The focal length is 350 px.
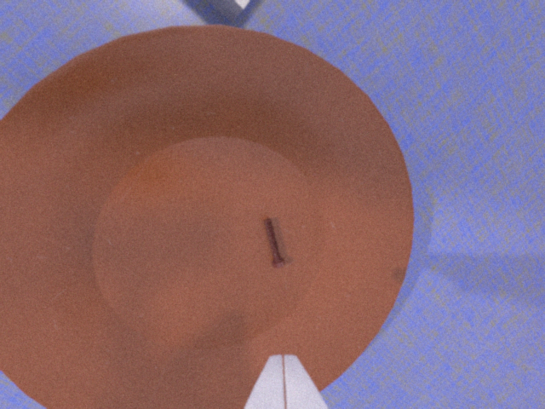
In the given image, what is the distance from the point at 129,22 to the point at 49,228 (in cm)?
9.6

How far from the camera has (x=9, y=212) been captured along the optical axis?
0.144 metres

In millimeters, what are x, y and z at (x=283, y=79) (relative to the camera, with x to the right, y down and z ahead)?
(5, -56, 159)

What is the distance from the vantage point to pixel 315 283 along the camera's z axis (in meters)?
0.212

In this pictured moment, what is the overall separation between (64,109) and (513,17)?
0.780 ft

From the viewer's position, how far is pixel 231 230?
0.187 m

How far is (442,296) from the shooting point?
0.825ft

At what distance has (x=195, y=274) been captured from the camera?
0.620 feet

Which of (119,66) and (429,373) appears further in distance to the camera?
(429,373)

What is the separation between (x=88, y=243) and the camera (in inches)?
6.63

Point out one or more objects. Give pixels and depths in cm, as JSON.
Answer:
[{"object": "plate", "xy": [181, 215], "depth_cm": 17.7}, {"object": "bolt", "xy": [273, 244], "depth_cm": 19.1}]

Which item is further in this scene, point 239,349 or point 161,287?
point 239,349

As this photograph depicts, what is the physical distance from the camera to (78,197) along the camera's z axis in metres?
0.158

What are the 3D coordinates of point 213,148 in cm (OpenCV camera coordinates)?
(-2.9, -2.7, 17.2)

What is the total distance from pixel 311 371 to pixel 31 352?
0.148 metres

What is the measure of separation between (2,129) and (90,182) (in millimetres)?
38

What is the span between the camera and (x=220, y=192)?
180mm

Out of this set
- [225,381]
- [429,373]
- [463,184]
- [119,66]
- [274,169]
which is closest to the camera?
[119,66]
